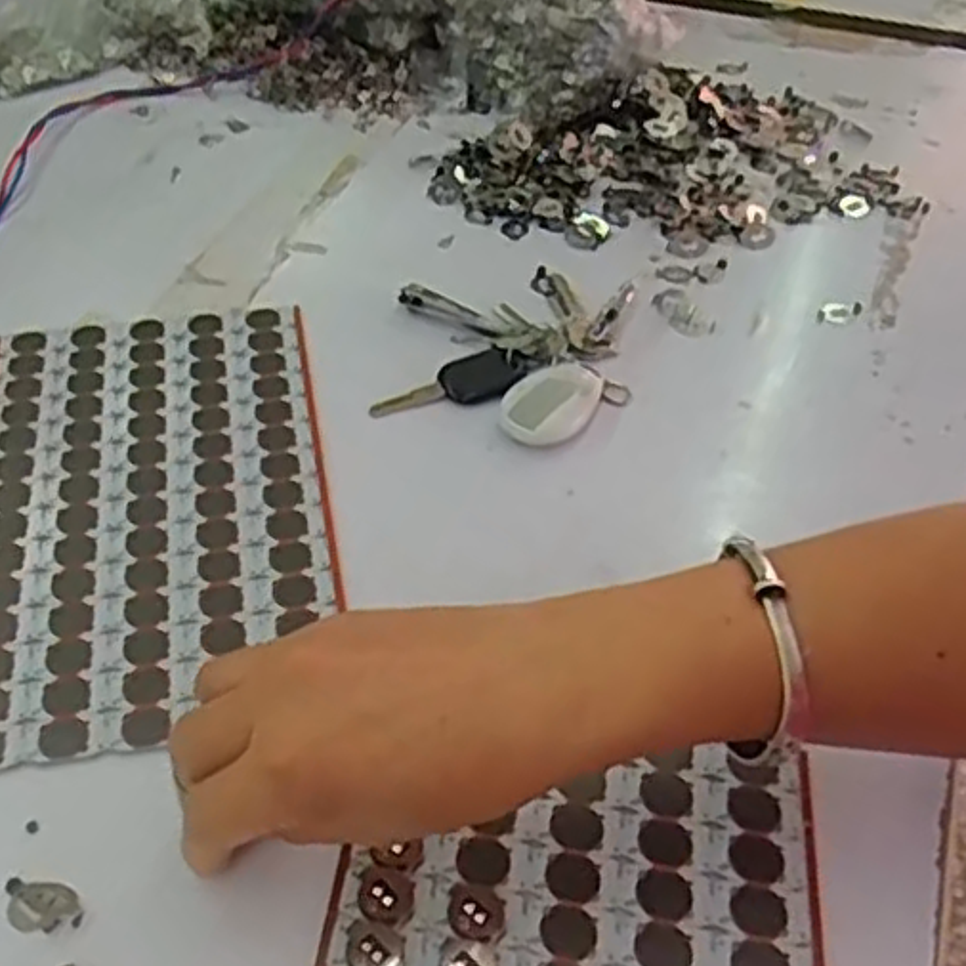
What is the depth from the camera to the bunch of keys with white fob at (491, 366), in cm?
54.1
